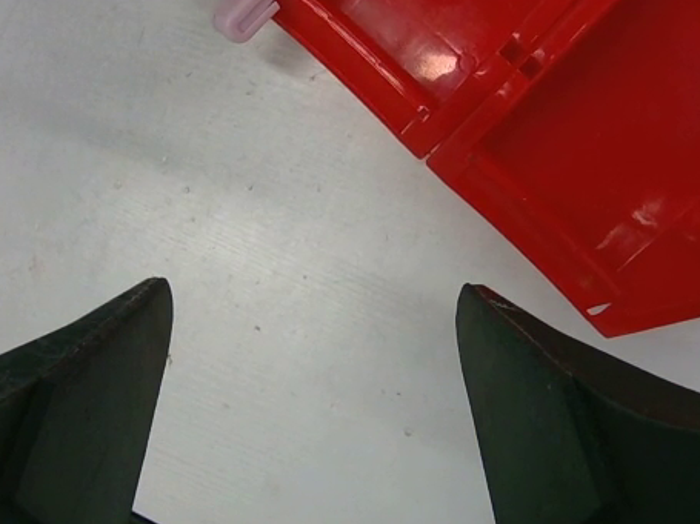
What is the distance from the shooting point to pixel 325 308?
1.118 feet

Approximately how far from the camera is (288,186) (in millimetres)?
332

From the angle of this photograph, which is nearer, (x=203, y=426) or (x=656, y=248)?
(x=656, y=248)

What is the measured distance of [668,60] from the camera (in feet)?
0.95

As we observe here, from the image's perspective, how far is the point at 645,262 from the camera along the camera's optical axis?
0.30 metres

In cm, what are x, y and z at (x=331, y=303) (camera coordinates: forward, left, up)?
(34.0, 1.1, -2.3)

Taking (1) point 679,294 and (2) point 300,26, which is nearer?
(1) point 679,294

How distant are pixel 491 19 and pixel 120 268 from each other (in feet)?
0.82

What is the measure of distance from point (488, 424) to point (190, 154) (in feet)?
0.85

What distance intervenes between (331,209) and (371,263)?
3.6 cm

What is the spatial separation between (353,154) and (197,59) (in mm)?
102

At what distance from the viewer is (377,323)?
33.8cm

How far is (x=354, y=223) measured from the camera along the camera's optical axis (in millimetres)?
329

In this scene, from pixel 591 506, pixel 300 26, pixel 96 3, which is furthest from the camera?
pixel 96 3

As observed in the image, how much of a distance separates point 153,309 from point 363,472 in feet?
0.83

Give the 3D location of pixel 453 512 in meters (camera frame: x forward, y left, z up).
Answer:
(0.351, -0.057, -0.140)

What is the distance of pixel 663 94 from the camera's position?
0.29 m

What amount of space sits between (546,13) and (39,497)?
223 mm

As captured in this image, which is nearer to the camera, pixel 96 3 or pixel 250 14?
pixel 250 14

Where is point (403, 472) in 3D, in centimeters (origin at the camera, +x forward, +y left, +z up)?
(35.2, -3.0, -11.9)

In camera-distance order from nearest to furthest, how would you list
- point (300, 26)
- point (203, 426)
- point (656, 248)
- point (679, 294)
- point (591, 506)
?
point (591, 506)
point (679, 294)
point (300, 26)
point (656, 248)
point (203, 426)

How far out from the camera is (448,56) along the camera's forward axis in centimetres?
30.3

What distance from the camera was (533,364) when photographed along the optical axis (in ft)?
0.32
